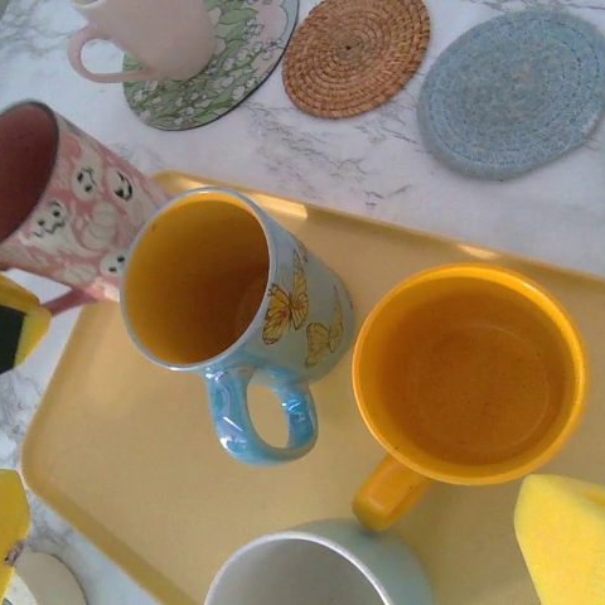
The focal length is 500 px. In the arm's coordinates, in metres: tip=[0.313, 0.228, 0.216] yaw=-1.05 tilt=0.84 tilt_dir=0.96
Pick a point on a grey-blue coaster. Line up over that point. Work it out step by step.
Grey-blue coaster: pixel (516, 93)
Spot straight below the gripper: (402, 481)
Gap right in the picture ≈ 0.069 m
Gap up in the picture ≈ 0.214 m
Picture right, in the arm's axes = (cos(yaw), sin(yaw)) = (cos(-1.05), sin(-1.05)) = (0.498, -0.867)
Picture up, in the arm's axes = (-sin(yaw), cos(yaw)) = (0.867, 0.498)
Move = gap right * picture right + gap up * picture up = 0.069 * (0.498, -0.867) + 0.214 * (0.867, 0.498) = (0.220, 0.047) m
Target = tip + move = (0.313, 0.228) + (0.220, 0.047) = (0.533, 0.275) m
Distance to move = sqrt(0.220^2 + 0.047^2) = 0.225 m
Already lined up (within 0.02 m)? 0.225 >= 0.02, so no
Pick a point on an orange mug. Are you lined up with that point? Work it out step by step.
Orange mug: pixel (472, 366)
Spot straight below the gripper: (402, 481)
Gap right in the picture ≈ 0.027 m
Gap up in the picture ≈ 0.056 m
Picture right, in the arm's axes = (cos(yaw), sin(yaw)) = (cos(-1.05), sin(-1.05)) = (0.498, -0.867)
Picture up, in the arm's axes = (-sin(yaw), cos(yaw)) = (0.867, 0.498)
Move = gap right * picture right + gap up * picture up = 0.027 * (0.498, -0.867) + 0.056 * (0.867, 0.498) = (0.062, 0.004) m
Target = tip + move = (0.313, 0.228) + (0.062, 0.004) = (0.375, 0.232) m
Distance to move = sqrt(0.062^2 + 0.004^2) = 0.062 m
Lined up (within 0.02 m)? 0.062 >= 0.02, so no
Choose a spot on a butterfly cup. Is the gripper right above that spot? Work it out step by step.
Butterfly cup: pixel (231, 303)
Spot straight below the gripper: (402, 481)
Gap right in the picture ≈ -0.114 m
Gap up in the picture ≈ 0.105 m
Picture right, in the arm's axes = (cos(yaw), sin(yaw)) = (cos(-1.05), sin(-1.05)) = (0.498, -0.867)
Picture up, in the arm's axes = (-sin(yaw), cos(yaw)) = (0.867, 0.498)
Move = gap right * picture right + gap up * picture up = -0.114 * (0.498, -0.867) + 0.105 * (0.867, 0.498) = (0.034, 0.151) m
Target = tip + move = (0.313, 0.228) + (0.034, 0.151) = (0.347, 0.379) m
Distance to move = sqrt(0.034^2 + 0.151^2) = 0.155 m
Lined up (within 0.02 m)? 0.155 >= 0.02, so no
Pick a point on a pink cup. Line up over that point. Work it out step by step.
Pink cup: pixel (62, 217)
Spot straight below the gripper: (402, 481)
Gap right in the picture ≈ -0.149 m
Gap up in the picture ≈ 0.124 m
Picture right, in the arm's axes = (cos(yaw), sin(yaw)) = (cos(-1.05), sin(-1.05)) = (0.498, -0.867)
Picture up, in the arm's axes = (-sin(yaw), cos(yaw)) = (0.867, 0.498)
Move = gap right * picture right + gap up * picture up = -0.149 * (0.498, -0.867) + 0.124 * (0.867, 0.498) = (0.033, 0.191) m
Target = tip + move = (0.313, 0.228) + (0.033, 0.191) = (0.346, 0.419) m
Distance to move = sqrt(0.033^2 + 0.191^2) = 0.194 m
Already lined up (within 0.02 m)? 0.194 >= 0.02, so no
